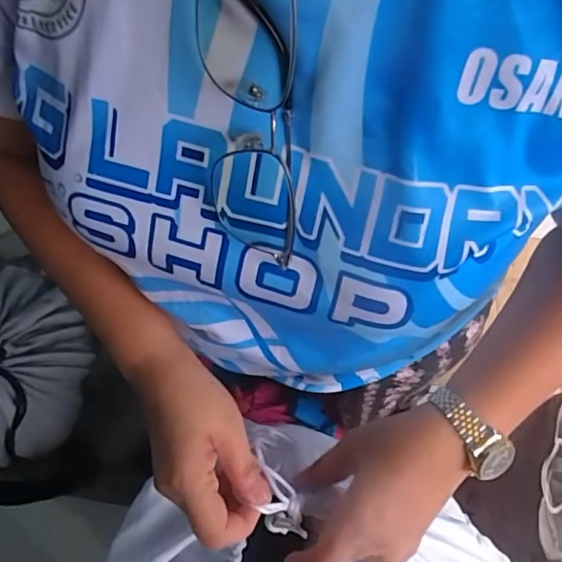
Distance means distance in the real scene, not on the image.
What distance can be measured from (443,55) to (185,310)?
230 mm

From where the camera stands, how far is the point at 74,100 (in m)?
0.24

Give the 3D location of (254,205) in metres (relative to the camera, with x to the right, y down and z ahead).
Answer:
(-0.013, -0.037, 0.247)

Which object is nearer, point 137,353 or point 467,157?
point 467,157

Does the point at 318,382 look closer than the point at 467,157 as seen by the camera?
No

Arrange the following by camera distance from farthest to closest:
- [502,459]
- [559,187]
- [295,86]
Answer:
[502,459] > [559,187] > [295,86]

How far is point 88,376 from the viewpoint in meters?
0.71

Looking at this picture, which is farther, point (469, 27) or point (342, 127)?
point (342, 127)

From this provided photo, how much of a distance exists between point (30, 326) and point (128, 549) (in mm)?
357

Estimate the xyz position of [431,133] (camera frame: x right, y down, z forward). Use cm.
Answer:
(6.2, -6.1, 20.4)

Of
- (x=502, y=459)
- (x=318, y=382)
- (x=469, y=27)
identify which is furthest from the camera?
(x=318, y=382)

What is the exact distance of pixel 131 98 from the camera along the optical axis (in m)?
0.23

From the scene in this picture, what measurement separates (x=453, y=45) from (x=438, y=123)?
30 mm

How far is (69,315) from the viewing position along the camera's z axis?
2.470 ft

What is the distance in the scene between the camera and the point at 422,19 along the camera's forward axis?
7.14 inches

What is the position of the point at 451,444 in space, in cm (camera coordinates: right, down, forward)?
(11.0, 10.5, 32.8)

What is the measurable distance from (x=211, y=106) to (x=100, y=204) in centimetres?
8.2

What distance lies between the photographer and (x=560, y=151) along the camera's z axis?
0.710ft

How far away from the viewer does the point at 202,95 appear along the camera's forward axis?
0.733 ft

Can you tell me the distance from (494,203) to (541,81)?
0.06 meters

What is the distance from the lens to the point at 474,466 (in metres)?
0.33

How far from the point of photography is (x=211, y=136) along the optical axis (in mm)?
232

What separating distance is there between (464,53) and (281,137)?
8.3cm
